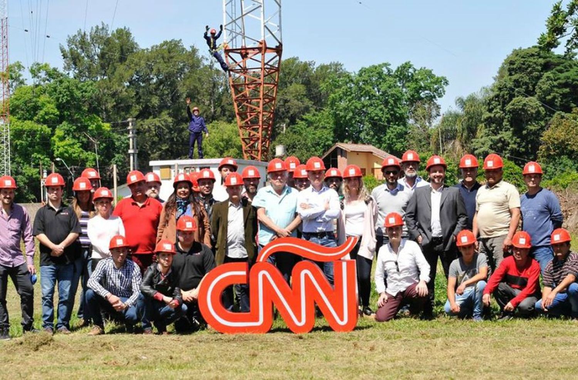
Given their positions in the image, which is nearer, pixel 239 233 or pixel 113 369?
pixel 113 369

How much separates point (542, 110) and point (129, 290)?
46039 mm

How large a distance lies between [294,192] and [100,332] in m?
3.15

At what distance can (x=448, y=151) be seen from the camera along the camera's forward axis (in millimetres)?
57094

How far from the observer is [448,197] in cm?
1070

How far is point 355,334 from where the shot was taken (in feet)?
31.1

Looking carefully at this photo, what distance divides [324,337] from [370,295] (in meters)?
2.71

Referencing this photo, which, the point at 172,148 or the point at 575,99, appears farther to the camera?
the point at 172,148

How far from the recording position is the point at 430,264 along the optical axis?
11.0 metres

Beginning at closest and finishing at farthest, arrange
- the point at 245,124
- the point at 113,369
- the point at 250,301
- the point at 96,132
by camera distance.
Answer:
the point at 113,369
the point at 250,301
the point at 245,124
the point at 96,132

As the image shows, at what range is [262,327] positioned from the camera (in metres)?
9.83

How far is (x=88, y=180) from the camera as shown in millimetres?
11031

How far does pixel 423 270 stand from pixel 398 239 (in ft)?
1.74

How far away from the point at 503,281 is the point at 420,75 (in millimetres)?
63763

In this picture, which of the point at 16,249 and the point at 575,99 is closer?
the point at 16,249

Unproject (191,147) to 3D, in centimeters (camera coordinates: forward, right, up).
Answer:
(2841, -356, 157)

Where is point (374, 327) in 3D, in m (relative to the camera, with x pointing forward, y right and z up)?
(10.03, 1.10, -1.78)

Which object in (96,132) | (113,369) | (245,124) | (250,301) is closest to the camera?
(113,369)

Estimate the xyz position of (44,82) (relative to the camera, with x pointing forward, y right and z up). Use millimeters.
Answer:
(73312, -23066, 10177)

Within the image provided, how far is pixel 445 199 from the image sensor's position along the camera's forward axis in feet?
35.1

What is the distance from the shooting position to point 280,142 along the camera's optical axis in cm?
7144

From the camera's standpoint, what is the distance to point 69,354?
855 cm

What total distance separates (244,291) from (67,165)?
62.9 m
